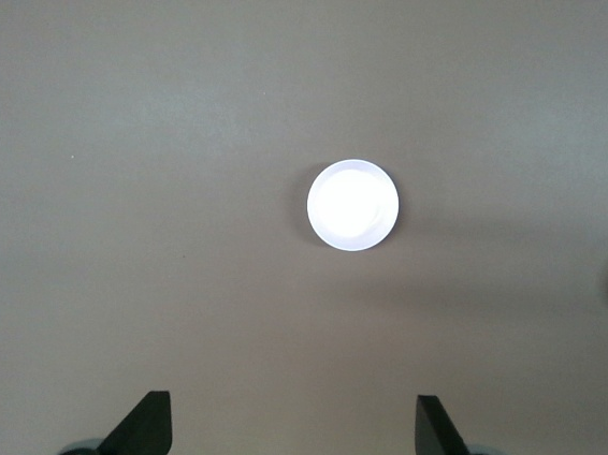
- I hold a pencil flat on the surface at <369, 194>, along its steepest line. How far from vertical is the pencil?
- 74°
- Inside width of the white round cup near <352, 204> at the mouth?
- 113mm
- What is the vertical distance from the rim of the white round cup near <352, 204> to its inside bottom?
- 21mm
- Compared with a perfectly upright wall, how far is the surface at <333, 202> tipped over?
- 85°
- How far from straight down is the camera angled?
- 9°
